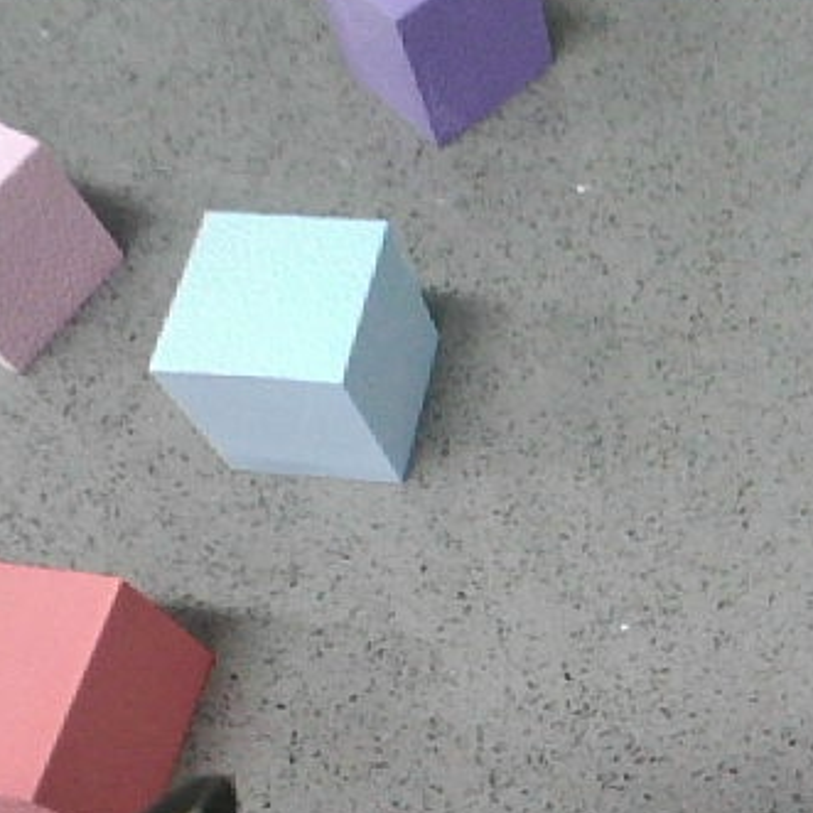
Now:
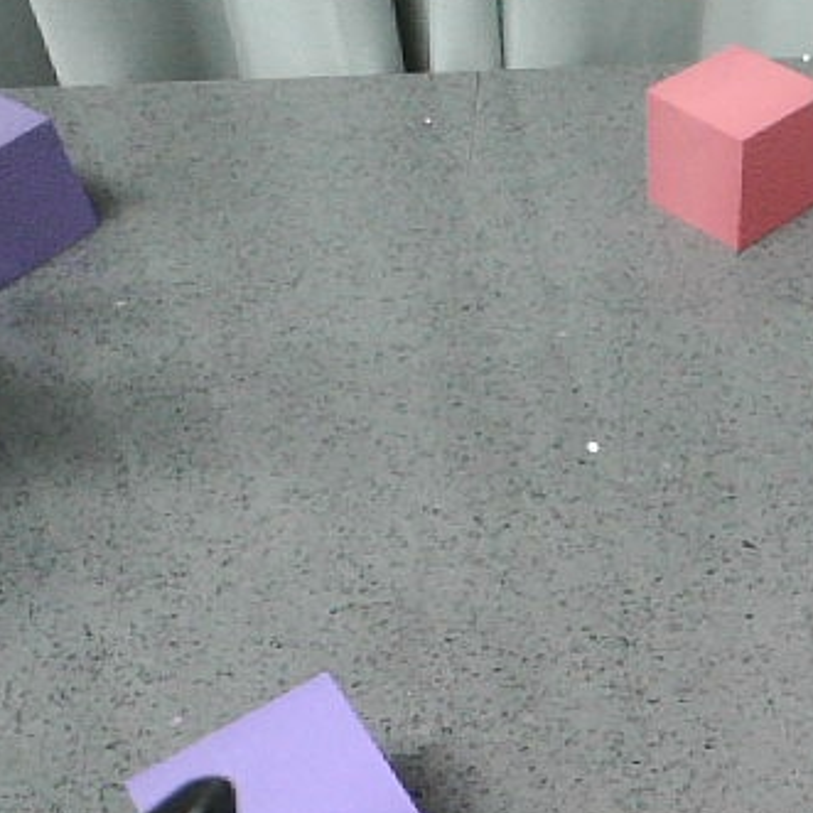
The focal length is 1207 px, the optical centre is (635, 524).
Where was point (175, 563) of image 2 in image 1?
[664, 594]
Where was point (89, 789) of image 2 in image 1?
out of view
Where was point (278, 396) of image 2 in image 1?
[780, 359]
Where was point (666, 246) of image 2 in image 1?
out of view
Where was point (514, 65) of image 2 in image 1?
out of view
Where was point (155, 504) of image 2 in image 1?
[637, 502]
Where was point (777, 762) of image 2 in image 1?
out of view
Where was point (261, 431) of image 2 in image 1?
[760, 410]
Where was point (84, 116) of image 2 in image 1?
out of view
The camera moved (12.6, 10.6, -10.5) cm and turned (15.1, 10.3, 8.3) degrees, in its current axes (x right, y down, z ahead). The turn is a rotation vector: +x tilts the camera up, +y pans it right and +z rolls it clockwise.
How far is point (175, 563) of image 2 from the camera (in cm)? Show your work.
Same point in image 1: (664, 594)
Lens distortion: small
Corrected for the turn = (664, 594) rotated by (-15.1, -10.3, -8.3) degrees = (475, 940)
Parallax in y = 940 - 563 = 377 px
Pixels from centre = 940 - 524 = 416 px
Depth = (focal length × move down - pixels from centre × move ahead) / parallax = (1207 × 10.6 - 416 × (-10.5)) / 377 = (12794.2 - (-4368)) / 377 = 17162.2 / 377 = 45.5 cm
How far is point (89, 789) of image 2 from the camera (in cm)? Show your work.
Same point in image 1: out of view, so can't triangulate
Depth ≈ 39.6 cm
